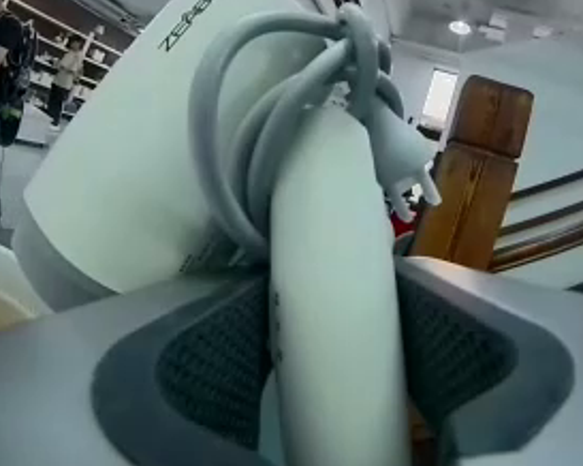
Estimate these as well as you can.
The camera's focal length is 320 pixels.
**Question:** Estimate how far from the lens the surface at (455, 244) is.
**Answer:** 628 millimetres

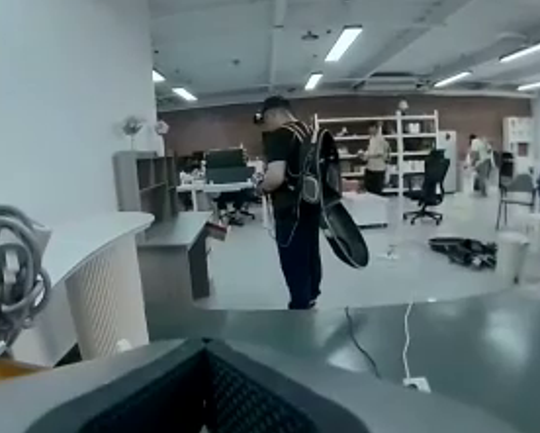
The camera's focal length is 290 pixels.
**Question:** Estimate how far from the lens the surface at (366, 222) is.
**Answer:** 4092 millimetres

